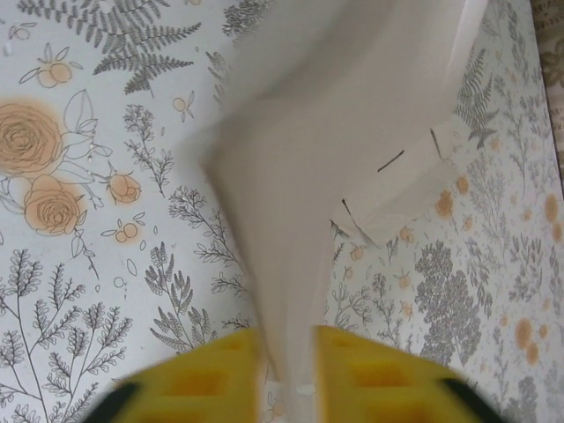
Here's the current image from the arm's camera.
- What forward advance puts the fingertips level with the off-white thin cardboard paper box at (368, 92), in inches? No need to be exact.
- about 10 inches
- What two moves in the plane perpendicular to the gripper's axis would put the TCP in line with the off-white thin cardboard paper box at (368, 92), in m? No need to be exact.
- right 0.08 metres; up 0.04 metres
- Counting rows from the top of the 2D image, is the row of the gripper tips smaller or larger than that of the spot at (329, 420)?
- smaller
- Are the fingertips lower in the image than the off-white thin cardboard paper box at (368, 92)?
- yes
